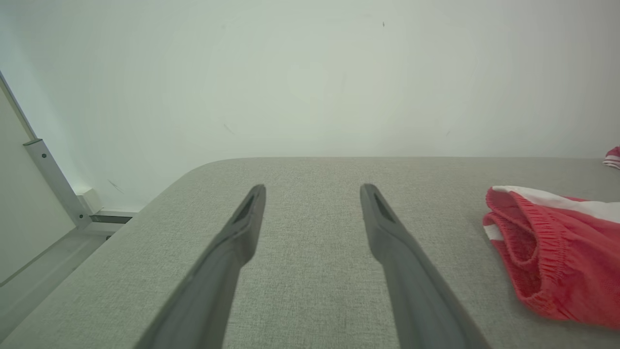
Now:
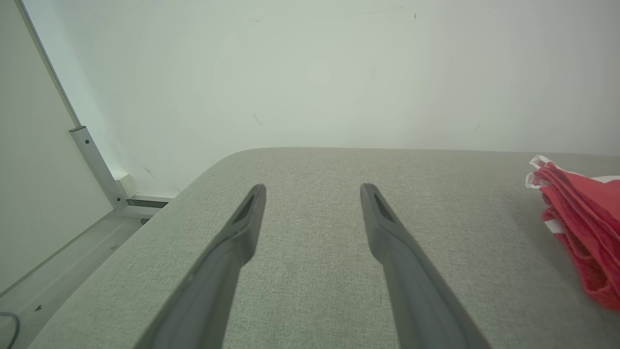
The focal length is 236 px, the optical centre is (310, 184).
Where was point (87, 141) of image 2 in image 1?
[44, 155]
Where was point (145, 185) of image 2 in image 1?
[110, 200]
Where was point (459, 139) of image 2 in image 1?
[430, 145]
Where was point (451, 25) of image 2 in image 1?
[417, 34]
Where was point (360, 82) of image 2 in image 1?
[331, 90]
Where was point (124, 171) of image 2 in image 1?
[87, 186]
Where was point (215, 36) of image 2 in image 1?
[179, 43]
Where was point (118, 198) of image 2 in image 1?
[80, 215]
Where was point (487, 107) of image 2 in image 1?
[454, 113]
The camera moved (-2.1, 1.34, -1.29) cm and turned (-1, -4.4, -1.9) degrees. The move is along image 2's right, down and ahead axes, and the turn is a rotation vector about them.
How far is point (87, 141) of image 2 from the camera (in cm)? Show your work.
Match in image 1: (44, 155)
Lens distortion: too large to triangulate
Depth ≈ 75.9 cm
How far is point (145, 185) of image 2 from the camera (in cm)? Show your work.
Match in image 1: (110, 200)
Lens distortion: too large to triangulate
Depth ≈ 90.5 cm
